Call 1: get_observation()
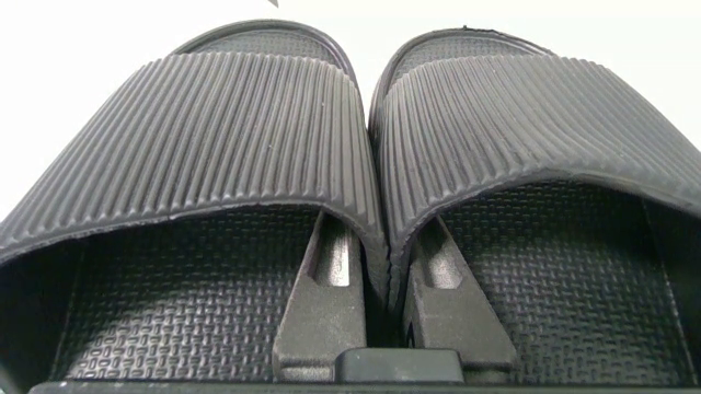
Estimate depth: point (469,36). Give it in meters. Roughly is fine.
0.15 m.

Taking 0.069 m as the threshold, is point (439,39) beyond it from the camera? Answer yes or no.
Yes.

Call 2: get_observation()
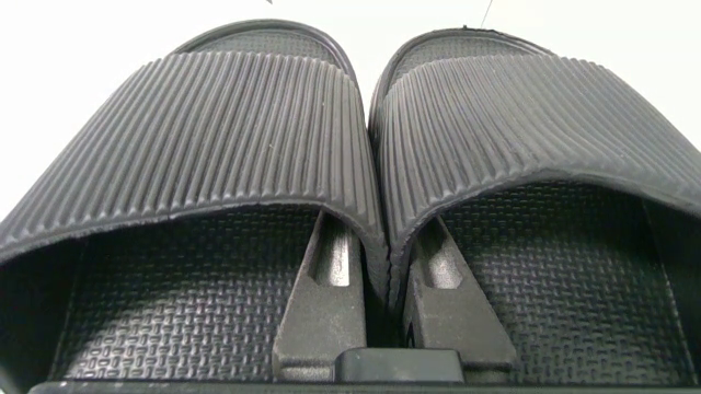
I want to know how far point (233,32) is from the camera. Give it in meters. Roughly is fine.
0.17 m.

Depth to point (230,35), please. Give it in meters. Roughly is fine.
0.17 m.

